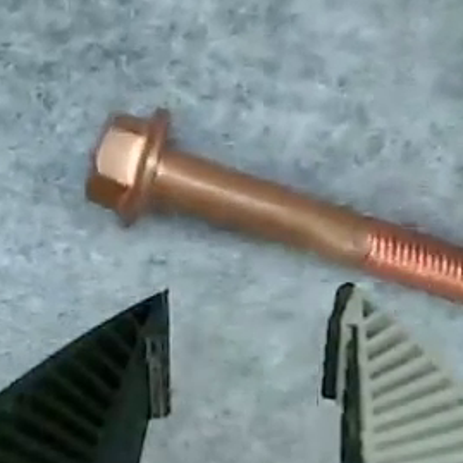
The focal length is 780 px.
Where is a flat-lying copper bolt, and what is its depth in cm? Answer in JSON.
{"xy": [286, 209], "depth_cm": 13.0}
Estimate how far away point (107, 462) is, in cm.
9.8
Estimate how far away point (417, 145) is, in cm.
13.3
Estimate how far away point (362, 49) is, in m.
0.127
